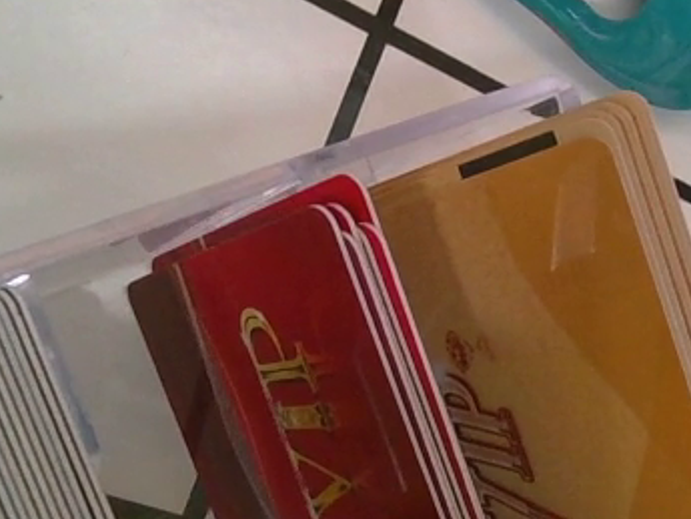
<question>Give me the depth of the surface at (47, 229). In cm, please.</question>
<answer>Estimated at 13.9cm.</answer>
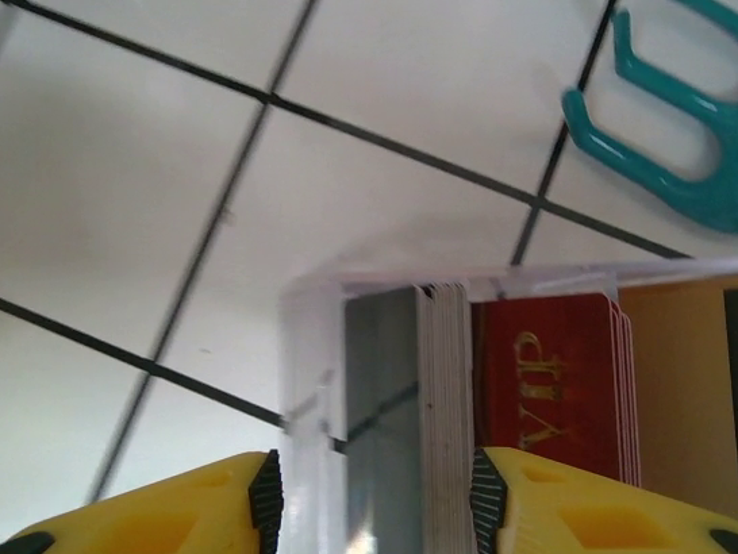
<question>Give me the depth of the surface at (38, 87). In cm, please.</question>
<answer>Estimated at 18.6cm.</answer>
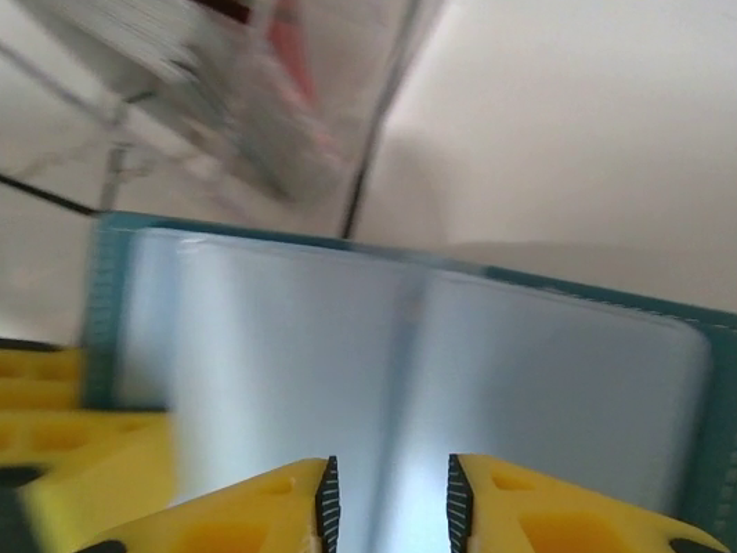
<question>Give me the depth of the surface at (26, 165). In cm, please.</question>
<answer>Estimated at 22.2cm.</answer>
